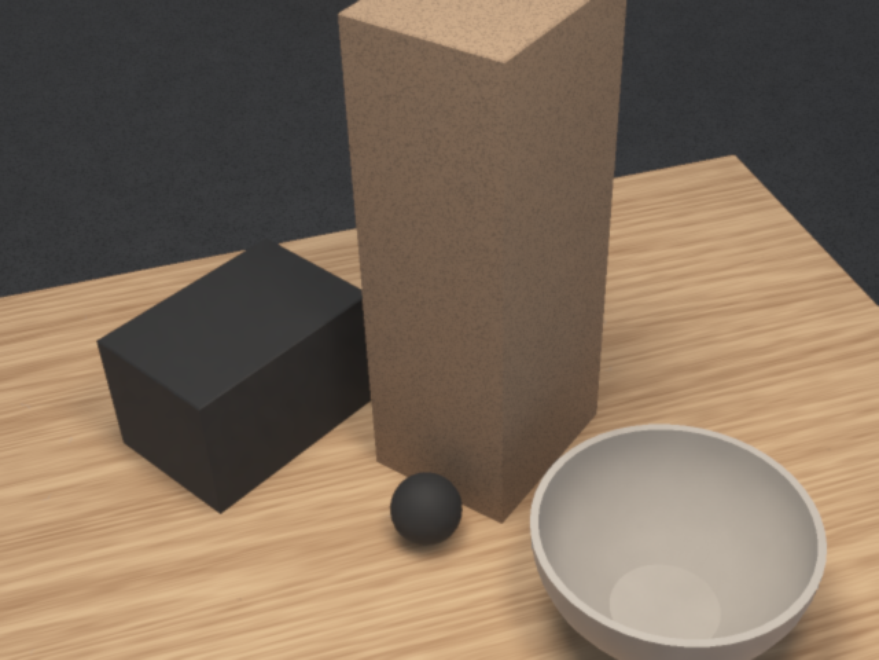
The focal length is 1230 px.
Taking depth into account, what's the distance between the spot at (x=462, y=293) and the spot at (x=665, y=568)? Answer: 17.3 centimetres
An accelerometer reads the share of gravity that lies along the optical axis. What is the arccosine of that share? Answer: 51°
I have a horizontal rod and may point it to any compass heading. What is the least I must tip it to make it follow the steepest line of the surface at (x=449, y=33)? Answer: 0°
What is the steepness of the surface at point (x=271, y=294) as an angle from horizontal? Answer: 0°
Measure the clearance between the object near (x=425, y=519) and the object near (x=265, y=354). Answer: 7.2 centimetres
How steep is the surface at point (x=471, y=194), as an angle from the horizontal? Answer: 90°
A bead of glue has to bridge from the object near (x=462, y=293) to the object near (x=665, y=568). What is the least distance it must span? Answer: 2.8 centimetres
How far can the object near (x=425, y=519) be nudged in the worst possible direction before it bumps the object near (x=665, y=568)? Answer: 4.8 centimetres
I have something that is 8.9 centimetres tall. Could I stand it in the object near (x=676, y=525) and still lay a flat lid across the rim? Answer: no
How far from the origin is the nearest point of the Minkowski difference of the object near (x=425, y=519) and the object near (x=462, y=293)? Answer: 0.7 centimetres
